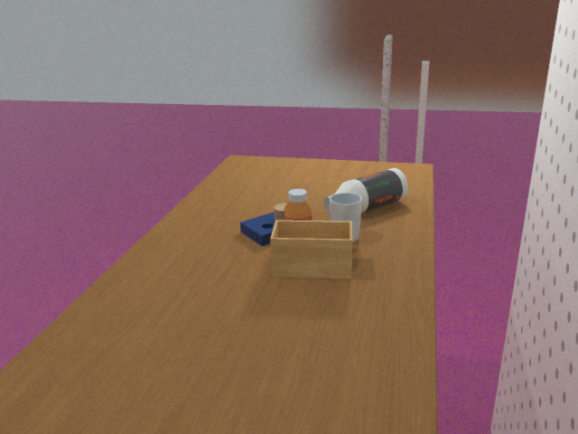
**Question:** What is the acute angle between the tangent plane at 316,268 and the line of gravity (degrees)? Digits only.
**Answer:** 0

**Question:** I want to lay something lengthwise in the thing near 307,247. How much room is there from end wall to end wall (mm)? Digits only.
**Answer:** 116

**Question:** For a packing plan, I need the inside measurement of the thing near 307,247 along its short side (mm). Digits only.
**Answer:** 60

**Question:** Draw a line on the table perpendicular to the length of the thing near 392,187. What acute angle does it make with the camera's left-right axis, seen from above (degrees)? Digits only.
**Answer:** 57

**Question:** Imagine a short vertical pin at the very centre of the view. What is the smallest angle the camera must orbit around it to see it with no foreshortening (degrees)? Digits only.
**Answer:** 24

